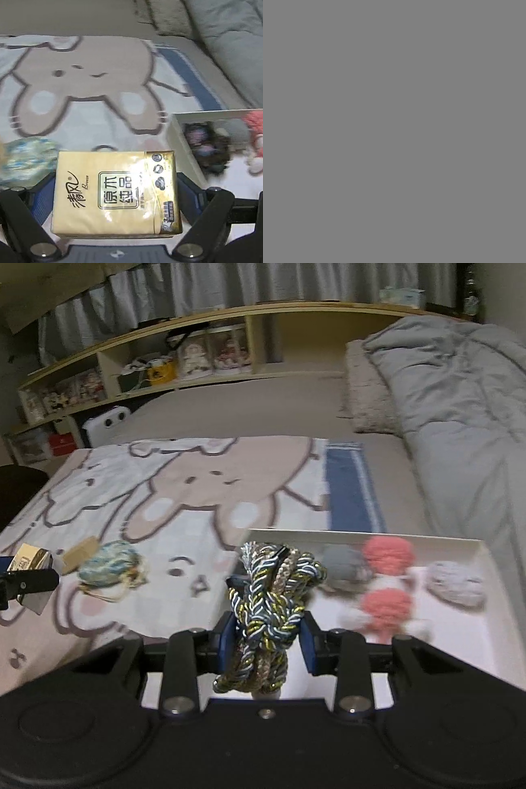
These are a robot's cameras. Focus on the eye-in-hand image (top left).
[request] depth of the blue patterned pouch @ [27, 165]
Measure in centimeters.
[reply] 29.3 cm
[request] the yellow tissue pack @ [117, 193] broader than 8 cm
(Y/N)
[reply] N
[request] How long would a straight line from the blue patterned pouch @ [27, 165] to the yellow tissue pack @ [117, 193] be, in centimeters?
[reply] 20.3 cm
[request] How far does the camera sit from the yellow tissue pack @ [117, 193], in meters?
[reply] 0.124 m
